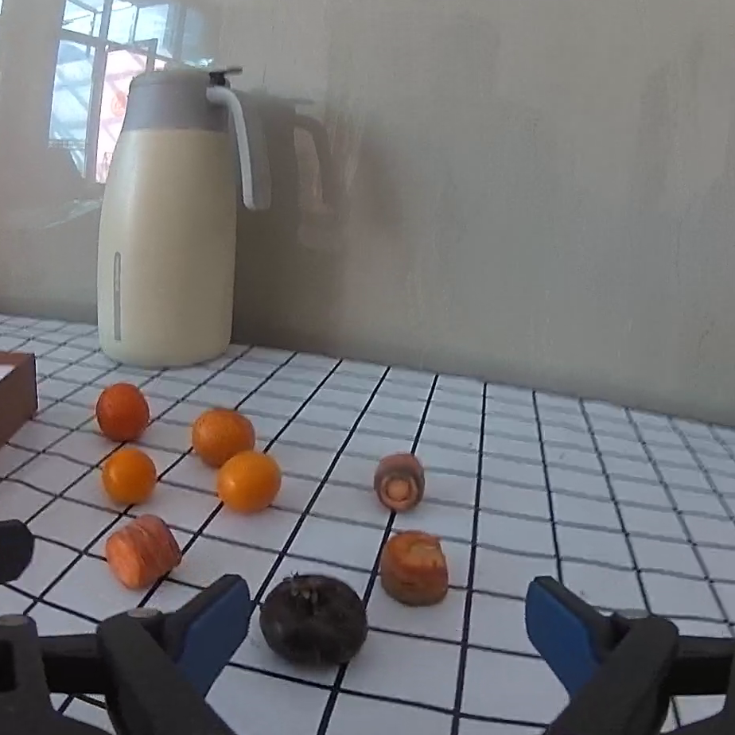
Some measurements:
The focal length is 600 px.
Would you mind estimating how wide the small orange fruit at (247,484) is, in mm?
35mm
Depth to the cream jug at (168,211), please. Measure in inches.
18.1in
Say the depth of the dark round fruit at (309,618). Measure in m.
0.220m
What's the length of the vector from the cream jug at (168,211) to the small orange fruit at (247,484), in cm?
29.0cm
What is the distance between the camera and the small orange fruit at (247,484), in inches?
12.3in
